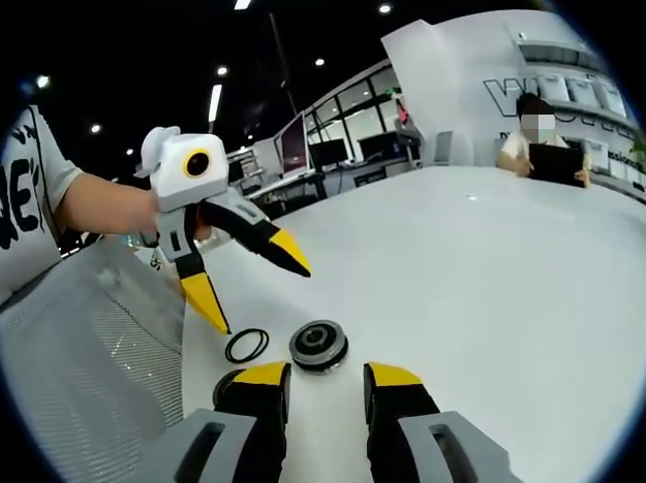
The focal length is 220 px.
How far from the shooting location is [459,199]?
0.418 meters

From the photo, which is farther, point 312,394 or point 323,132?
point 323,132

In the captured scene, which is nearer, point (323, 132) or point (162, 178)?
point (162, 178)

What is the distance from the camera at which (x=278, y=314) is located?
218mm

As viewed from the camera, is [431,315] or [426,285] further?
[426,285]

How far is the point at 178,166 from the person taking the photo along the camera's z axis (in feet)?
0.492

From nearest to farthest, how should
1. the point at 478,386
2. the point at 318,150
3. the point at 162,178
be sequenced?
the point at 478,386 → the point at 162,178 → the point at 318,150

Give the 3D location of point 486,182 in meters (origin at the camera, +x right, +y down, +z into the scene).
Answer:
(0.501, -0.193, 0.519)

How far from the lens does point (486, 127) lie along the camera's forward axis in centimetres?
144.3

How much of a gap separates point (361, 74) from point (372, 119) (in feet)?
2.609

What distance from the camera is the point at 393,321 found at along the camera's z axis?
0.543 ft

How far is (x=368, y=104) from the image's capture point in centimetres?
299.8

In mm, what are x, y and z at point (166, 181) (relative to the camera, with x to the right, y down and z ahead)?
(-134, -54, 147)

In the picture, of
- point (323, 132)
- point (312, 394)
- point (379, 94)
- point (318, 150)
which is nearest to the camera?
point (312, 394)

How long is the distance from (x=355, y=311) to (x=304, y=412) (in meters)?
0.104

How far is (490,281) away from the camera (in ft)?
0.541

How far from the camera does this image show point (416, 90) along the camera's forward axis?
1779 millimetres

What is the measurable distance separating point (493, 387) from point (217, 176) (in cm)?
27.2

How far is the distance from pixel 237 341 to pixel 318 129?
4.366 m

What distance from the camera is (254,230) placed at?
195mm

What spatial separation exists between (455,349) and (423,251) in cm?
15.8

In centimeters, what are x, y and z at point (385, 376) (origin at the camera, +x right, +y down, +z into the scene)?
(2.5, 5.5, 7.5)

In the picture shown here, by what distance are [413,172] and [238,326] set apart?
964 millimetres
